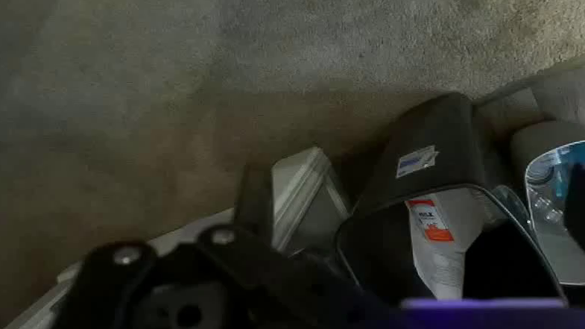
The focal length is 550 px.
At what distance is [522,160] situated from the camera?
111.0cm

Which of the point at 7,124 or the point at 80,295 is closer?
the point at 80,295

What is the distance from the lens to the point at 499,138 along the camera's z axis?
1259 mm

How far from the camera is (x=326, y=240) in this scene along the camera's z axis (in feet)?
3.90

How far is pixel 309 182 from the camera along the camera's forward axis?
1227mm

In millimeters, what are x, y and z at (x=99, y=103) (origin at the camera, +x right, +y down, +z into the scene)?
(-531, -170, 1531)

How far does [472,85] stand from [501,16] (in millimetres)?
164

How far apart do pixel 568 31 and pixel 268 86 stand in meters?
0.70

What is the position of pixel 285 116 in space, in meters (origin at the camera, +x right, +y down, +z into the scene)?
(-0.018, -0.122, 1.392)

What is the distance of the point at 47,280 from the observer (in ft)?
5.91

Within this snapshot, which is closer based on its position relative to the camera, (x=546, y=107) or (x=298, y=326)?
(x=298, y=326)

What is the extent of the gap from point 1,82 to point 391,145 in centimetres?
117.1

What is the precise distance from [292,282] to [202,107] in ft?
4.54

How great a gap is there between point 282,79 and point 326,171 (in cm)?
25.6

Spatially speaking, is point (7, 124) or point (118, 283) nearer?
point (118, 283)

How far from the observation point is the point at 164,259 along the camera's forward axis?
118mm

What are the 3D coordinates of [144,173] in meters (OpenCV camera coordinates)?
(-0.414, 0.024, 1.566)

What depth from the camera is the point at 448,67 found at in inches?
48.78

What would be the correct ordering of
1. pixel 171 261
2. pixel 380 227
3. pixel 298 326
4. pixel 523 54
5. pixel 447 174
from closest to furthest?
1. pixel 298 326
2. pixel 171 261
3. pixel 447 174
4. pixel 380 227
5. pixel 523 54

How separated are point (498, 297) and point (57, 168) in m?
1.26

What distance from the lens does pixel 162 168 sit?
154.6 cm

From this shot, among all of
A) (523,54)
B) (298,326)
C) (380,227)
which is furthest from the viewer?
(523,54)

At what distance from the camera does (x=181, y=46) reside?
1406mm
